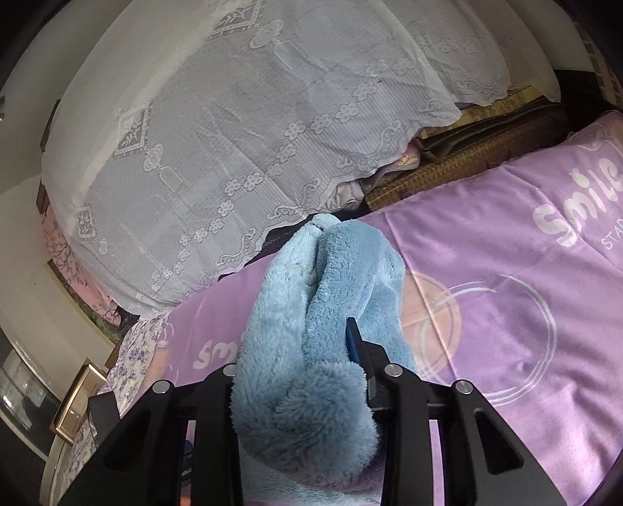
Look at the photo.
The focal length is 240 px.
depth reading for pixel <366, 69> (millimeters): 355
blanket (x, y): <506, 292>
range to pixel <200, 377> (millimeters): 356
